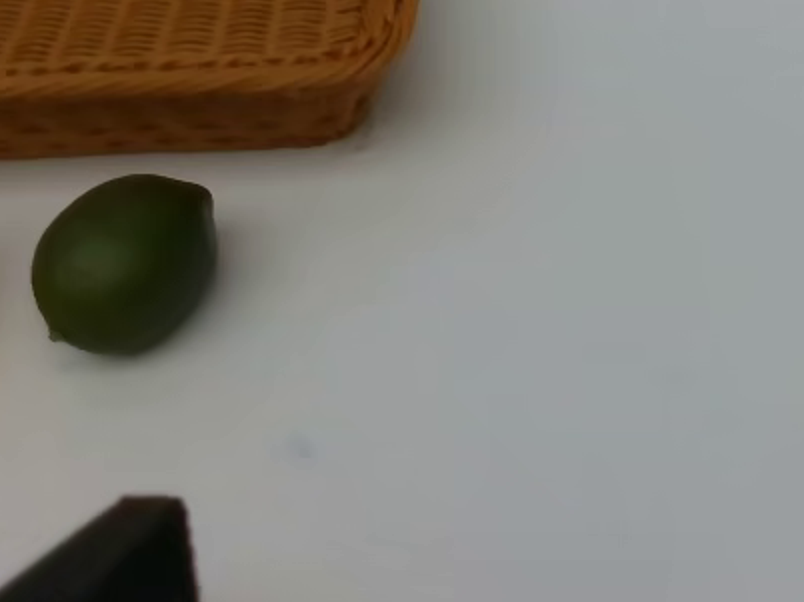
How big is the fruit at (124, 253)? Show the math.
Actual size ≈ 6.8 cm
Opposite edges: (124, 179), (124, 353)
Apparent size = 353 − 179 = 174 px
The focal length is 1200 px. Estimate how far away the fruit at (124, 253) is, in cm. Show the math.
Depth = focal length × actual size / apparent size = 1200 × 6.8 / 174 = 46.9 cm
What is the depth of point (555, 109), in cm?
56.5
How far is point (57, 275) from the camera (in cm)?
44.0
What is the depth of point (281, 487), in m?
0.428
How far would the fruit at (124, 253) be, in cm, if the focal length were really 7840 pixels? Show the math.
Depth = focal length × actual size / apparent size = 7840 × 6.8 / 174 = 306.4 cm
